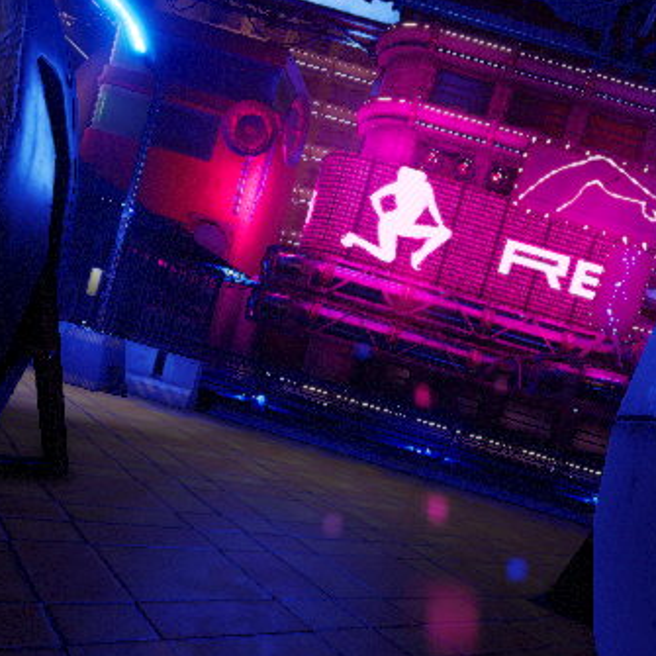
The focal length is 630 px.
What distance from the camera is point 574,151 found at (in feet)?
127

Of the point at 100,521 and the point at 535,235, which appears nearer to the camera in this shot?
the point at 100,521

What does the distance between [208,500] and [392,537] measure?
6.23ft

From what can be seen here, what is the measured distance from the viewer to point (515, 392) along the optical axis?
3424 centimetres

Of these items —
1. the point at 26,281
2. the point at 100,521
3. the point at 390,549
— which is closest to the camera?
the point at 100,521

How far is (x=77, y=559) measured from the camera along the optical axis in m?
3.80

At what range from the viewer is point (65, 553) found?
152 inches

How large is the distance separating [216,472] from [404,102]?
38376mm

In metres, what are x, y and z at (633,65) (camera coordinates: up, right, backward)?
(4.65, 5.58, -11.65)

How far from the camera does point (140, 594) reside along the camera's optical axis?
347 centimetres

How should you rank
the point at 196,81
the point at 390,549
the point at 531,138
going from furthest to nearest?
the point at 196,81 → the point at 531,138 → the point at 390,549

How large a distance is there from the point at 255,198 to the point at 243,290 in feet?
24.5

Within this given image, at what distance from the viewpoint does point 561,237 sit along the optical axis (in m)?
38.3

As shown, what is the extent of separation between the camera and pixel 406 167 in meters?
40.7

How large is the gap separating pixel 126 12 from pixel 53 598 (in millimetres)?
10576

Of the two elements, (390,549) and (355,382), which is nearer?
(390,549)

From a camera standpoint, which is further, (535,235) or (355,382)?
(355,382)

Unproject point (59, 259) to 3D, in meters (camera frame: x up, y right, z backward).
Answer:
(0.47, -2.08, -5.61)

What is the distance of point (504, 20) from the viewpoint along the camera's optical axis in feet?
40.3

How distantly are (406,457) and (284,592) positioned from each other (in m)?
12.2

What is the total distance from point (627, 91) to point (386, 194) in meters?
16.2

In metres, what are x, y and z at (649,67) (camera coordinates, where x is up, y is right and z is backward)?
(4.65, 5.89, -11.67)

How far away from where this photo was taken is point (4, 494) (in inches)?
186
